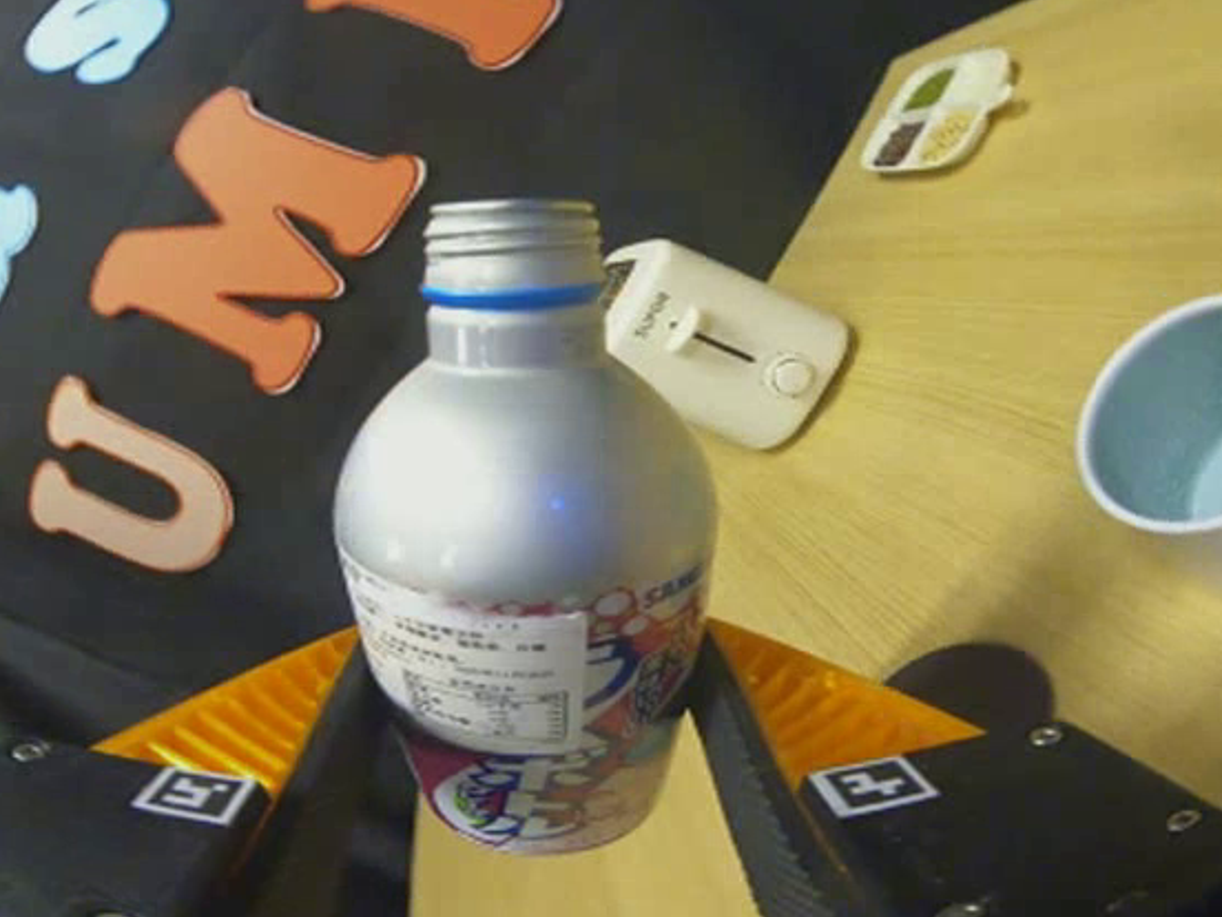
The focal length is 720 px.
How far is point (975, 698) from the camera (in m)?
0.210
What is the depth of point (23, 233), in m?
0.764
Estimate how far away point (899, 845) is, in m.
0.054
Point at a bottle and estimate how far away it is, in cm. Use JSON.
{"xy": [527, 508], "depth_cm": 9.4}
